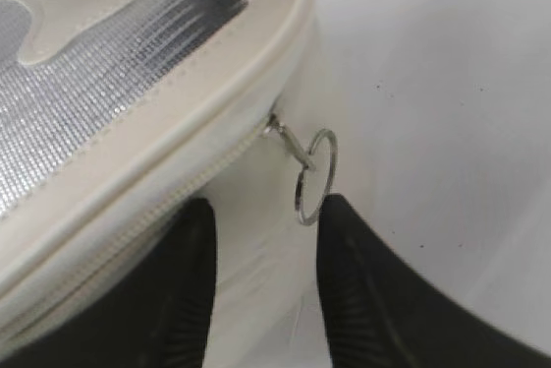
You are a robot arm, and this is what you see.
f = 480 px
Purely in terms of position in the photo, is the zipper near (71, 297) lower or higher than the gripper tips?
Lower
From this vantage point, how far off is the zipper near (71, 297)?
103 mm
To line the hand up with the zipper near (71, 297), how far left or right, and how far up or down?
42 mm left and 1 mm down
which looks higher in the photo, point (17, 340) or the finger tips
The finger tips
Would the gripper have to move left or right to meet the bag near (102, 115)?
Left
